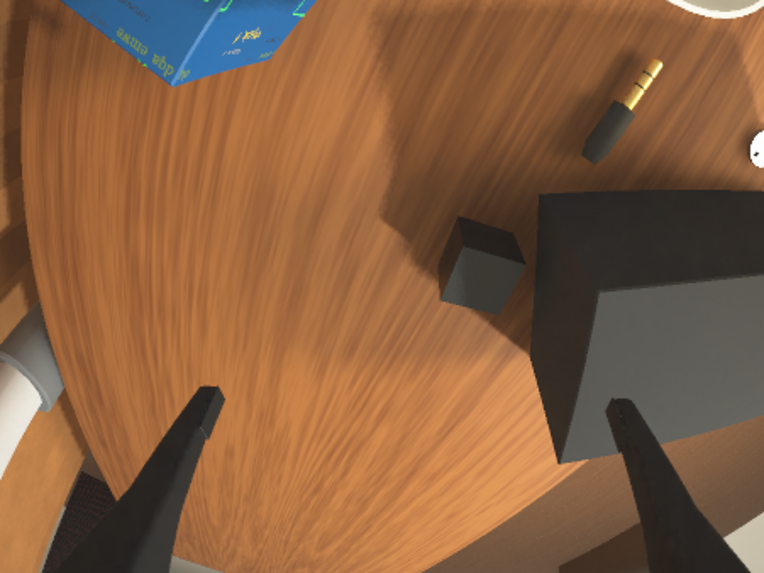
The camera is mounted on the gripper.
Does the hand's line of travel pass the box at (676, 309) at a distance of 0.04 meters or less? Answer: no
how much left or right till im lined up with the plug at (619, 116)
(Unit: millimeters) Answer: 90 millimeters to the right
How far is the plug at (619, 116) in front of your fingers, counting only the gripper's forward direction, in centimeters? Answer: approx. 11.2 centimeters
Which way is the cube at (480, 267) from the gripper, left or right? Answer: right
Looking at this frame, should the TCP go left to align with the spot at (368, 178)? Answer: yes
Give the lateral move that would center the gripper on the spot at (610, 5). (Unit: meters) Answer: 0.085 meters to the right
